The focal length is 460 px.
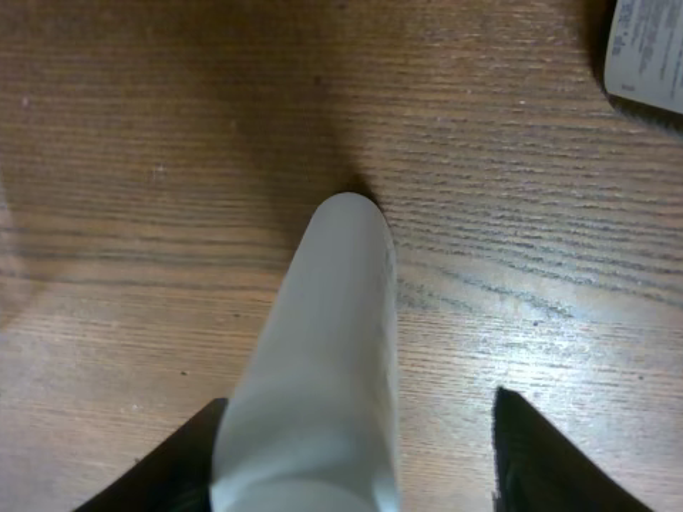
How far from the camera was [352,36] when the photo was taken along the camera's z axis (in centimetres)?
13.0

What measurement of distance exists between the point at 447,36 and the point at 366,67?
0.024 meters

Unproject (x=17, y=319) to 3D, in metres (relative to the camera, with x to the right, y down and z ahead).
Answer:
(-0.133, 0.026, 0.189)

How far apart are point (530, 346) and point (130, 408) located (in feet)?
0.560

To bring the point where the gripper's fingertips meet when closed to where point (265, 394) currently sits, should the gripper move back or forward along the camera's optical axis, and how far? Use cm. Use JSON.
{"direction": "back", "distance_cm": 2.2}

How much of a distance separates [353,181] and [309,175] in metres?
0.014

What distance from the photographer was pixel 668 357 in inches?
6.48

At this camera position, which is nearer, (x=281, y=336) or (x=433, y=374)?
(x=281, y=336)

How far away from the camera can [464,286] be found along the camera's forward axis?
16.1cm

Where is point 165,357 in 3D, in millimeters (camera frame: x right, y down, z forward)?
(-72, 42, 190)

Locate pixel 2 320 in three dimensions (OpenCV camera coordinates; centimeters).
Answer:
(-14.0, 2.7, 19.0)

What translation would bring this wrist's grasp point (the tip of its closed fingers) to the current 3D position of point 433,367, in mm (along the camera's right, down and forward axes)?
(35, 8, 83)

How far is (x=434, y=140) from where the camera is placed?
0.140 meters

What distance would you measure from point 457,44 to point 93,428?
0.220 meters

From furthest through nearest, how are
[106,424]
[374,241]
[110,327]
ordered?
[106,424]
[110,327]
[374,241]

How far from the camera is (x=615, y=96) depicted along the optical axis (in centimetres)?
11.4

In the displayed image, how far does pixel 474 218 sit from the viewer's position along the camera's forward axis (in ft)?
0.492

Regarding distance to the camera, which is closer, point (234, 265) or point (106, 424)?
point (234, 265)

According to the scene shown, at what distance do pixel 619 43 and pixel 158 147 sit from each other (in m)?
0.134

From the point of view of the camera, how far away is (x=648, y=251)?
148 millimetres

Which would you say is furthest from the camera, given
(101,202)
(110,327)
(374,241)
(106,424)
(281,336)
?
(106,424)

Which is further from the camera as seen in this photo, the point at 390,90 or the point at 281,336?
the point at 390,90

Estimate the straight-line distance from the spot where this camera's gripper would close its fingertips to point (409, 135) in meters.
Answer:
0.087

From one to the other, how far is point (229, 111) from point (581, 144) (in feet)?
0.351

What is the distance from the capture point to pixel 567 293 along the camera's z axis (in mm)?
158

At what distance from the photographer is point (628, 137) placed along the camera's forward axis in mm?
134

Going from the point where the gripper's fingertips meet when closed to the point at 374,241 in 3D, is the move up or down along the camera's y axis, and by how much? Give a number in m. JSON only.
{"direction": "up", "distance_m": 0.039}
